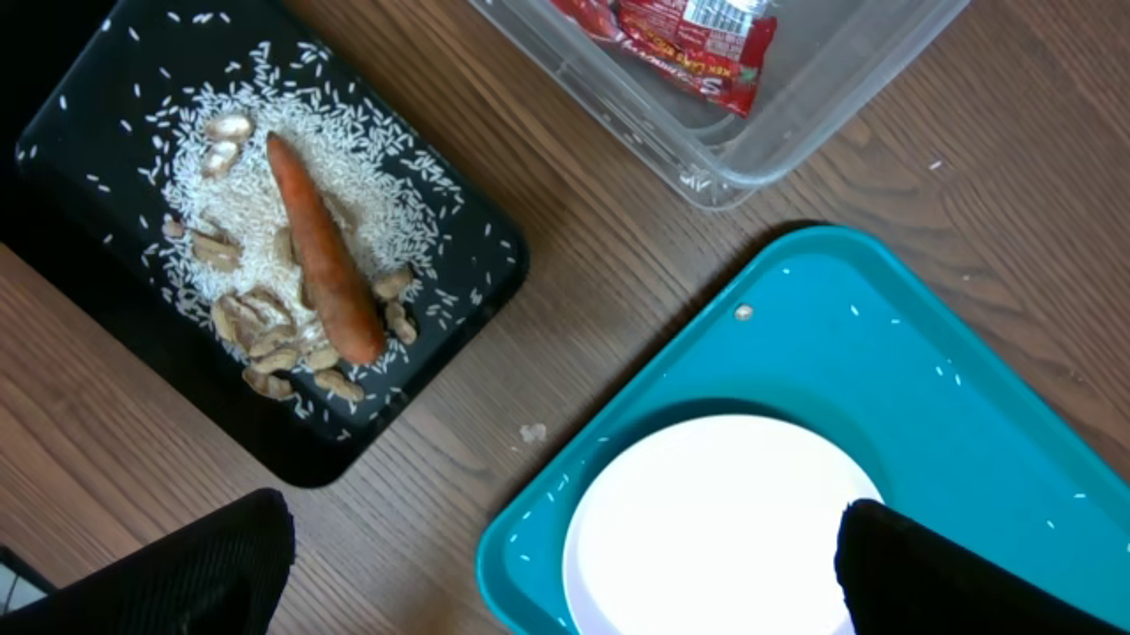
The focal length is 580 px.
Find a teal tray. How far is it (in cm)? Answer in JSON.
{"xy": [853, 360], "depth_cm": 31.8}
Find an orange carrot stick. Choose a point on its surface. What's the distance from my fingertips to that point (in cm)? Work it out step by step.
Where the fingertips would meet: pixel (562, 522), depth ≈ 9.5 cm
Orange carrot stick: pixel (339, 290), depth ≈ 30.0 cm
Ahead = object depth - fingertip depth = 30.0 - 9.5 = 20.5 cm
Right of the fingertips ≈ -11.9 cm
Down from the fingertips ≈ -4.9 cm
Straight-line distance = √(ahead² + right² + down²) = √(20.5² + (-11.9)² + (-4.9)²) = 24.2 cm
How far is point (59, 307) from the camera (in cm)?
33.6
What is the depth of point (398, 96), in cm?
30.6
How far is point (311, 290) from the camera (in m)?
0.30
